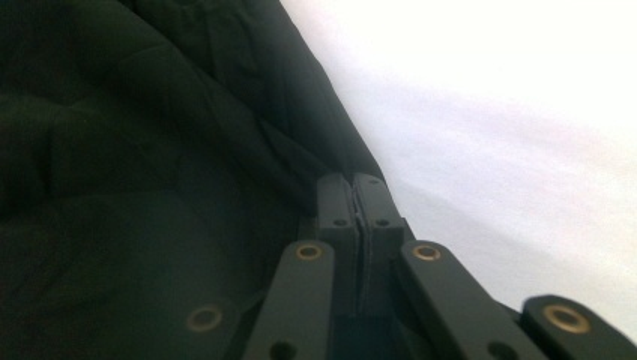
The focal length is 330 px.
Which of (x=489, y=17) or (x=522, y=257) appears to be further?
(x=489, y=17)

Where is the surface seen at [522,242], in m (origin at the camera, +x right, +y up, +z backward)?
(0.076, -0.023, -0.121)

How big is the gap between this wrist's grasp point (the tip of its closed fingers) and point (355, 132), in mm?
30

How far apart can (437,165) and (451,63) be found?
0.181ft

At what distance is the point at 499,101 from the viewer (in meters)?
0.143

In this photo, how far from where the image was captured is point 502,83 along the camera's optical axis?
147 millimetres

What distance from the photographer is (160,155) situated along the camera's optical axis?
0.161 metres

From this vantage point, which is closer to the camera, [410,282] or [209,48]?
[410,282]

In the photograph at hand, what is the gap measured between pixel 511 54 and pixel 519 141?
50mm

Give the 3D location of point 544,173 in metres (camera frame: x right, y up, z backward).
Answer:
(0.089, 0.002, -0.127)

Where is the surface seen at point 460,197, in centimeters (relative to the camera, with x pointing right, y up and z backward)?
(5.7, -0.7, -13.0)

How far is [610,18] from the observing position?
161mm

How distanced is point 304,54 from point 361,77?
0.032 m

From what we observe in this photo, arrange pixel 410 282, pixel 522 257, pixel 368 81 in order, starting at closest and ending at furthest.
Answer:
pixel 410 282
pixel 522 257
pixel 368 81

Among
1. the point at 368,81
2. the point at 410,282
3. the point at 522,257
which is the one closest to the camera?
the point at 410,282

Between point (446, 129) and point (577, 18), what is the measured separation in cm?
9.6

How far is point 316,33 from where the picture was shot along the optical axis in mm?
175

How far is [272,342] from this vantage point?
4.7cm

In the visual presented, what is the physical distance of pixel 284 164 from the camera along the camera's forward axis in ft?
0.463

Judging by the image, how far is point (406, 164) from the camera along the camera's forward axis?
139 mm

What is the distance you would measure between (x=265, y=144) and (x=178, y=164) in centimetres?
4.8

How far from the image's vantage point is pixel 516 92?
0.144 meters

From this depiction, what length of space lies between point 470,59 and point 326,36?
0.240ft

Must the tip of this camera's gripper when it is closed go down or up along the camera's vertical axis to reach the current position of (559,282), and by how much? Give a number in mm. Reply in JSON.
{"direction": "down", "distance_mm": 30}

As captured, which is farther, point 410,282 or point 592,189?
point 592,189

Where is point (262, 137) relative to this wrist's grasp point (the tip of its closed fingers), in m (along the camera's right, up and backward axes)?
(-0.034, 0.026, -0.037)

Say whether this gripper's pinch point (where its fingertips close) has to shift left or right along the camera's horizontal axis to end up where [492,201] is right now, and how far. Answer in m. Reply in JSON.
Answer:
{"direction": "right", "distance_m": 0.059}
